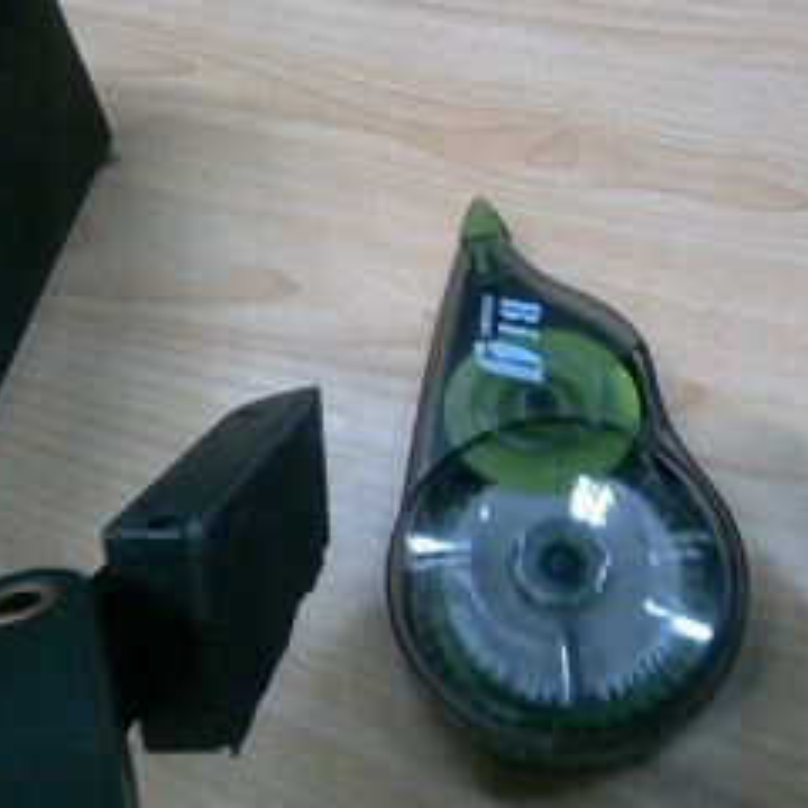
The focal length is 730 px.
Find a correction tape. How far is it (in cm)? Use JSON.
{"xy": [567, 580], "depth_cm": 9.8}
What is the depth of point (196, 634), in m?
0.07
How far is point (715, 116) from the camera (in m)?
0.18
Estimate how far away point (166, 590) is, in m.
0.06
